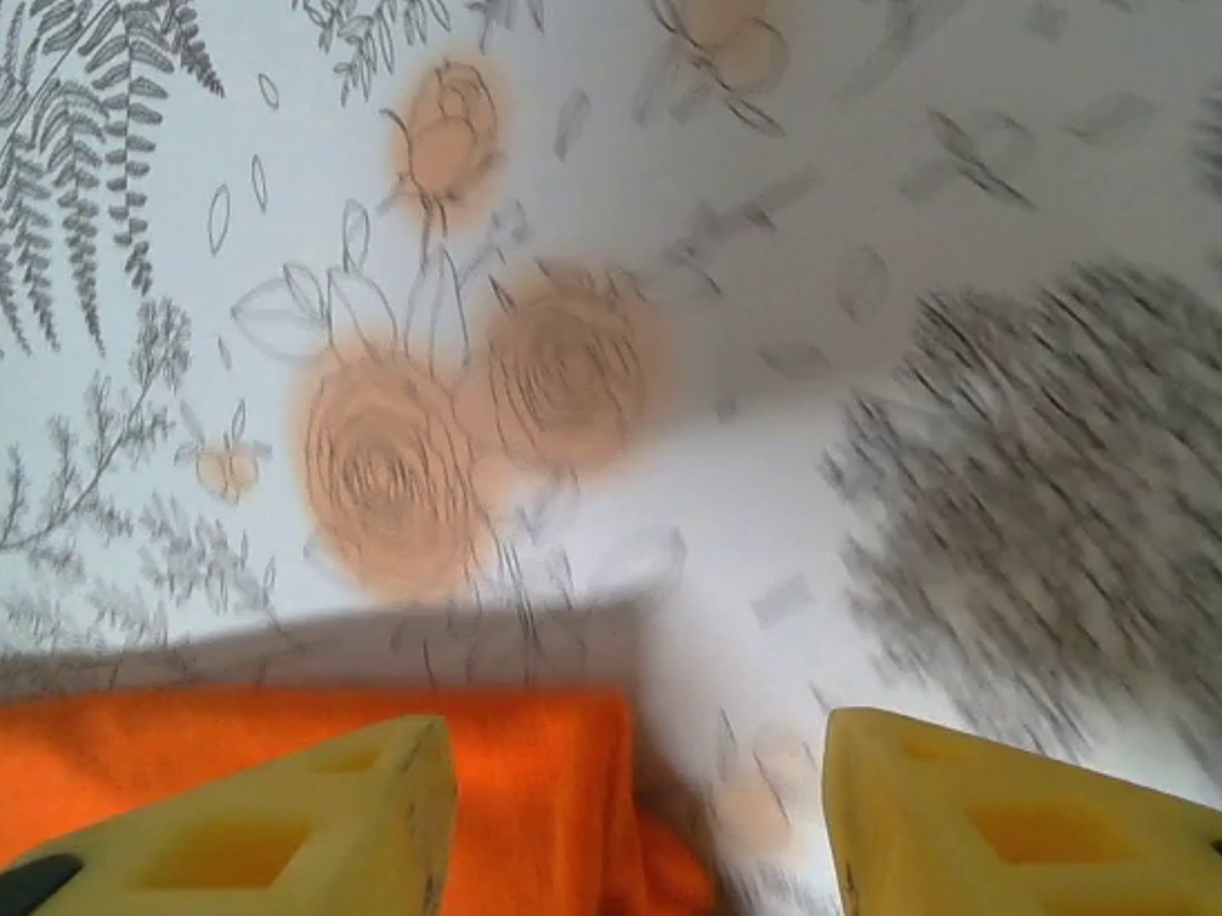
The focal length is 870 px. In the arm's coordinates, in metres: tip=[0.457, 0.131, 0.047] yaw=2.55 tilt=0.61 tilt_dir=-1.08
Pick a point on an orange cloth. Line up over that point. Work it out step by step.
Orange cloth: at (560, 872)
Where the gripper would land: (749, 651)
Offset right in the image ≈ -0.020 m
Offset up in the image ≈ -0.029 m
Image right, in the arm's axes = (cos(yaw), sin(yaw)) = (cos(2.55), sin(2.55)) = (-0.830, 0.558)
Image up, in the arm's axes = (-sin(yaw), cos(yaw)) = (-0.558, -0.830)
Move = offset right × image right + offset up × image up = -0.020 × (-0.830, 0.558) + (-0.029) × (-0.558, -0.830) = (0.033, 0.013) m
Goal = tip + move = (0.457, 0.131) + (0.033, 0.013) = (0.490, 0.144) m
Distance to move = √(0.033² + 0.013²) = 0.035 m
Lined up to begin with (within 0.02 m)? 0.035 ≥ 0.02, so no
